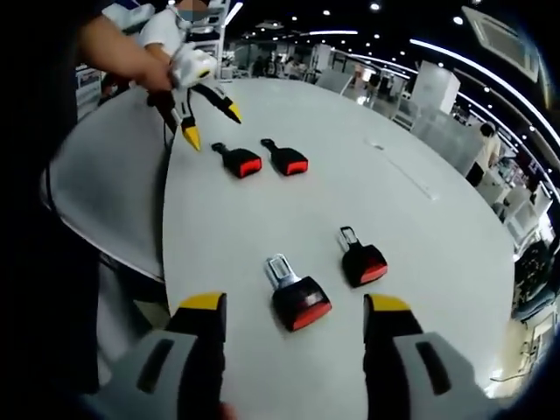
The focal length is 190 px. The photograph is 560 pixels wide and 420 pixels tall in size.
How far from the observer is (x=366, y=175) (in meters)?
0.39

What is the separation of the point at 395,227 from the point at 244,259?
25.8cm

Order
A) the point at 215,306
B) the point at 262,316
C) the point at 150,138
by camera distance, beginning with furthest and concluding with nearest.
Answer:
the point at 150,138, the point at 262,316, the point at 215,306

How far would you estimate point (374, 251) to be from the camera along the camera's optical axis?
21.4cm

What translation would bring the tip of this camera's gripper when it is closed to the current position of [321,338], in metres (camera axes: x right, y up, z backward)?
(0.034, -0.070, -0.039)

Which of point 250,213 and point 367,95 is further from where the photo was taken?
point 367,95

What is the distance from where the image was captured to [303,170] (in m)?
0.35

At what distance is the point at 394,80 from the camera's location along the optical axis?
4055mm

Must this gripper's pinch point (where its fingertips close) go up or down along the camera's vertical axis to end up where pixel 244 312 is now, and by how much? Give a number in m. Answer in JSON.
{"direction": "down", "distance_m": 0.043}

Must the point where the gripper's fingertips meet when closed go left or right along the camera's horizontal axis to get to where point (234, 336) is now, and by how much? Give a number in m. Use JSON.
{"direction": "left", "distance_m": 0.057}

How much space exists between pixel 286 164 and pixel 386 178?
0.26 meters

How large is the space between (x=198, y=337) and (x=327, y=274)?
0.18 m

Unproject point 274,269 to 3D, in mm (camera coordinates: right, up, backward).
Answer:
(-14, -65, -215)

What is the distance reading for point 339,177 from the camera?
0.36m

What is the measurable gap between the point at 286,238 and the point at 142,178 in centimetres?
27.0

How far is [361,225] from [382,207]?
0.08 metres

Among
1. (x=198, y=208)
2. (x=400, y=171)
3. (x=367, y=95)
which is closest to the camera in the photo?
(x=198, y=208)

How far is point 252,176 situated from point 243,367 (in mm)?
297

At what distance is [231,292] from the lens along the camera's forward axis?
188mm

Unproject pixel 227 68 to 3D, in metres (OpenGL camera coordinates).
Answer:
(-1.497, 3.705, -3.432)

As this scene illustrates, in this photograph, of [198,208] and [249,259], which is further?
[198,208]

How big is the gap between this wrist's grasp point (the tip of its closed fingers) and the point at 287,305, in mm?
46

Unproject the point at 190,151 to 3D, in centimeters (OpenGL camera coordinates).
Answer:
(-22.1, 14.5, -36.9)

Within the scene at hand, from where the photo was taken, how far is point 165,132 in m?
0.40

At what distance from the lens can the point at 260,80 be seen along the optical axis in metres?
1.27

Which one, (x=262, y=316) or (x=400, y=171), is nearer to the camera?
(x=262, y=316)

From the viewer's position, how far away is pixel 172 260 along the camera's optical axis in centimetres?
19.9
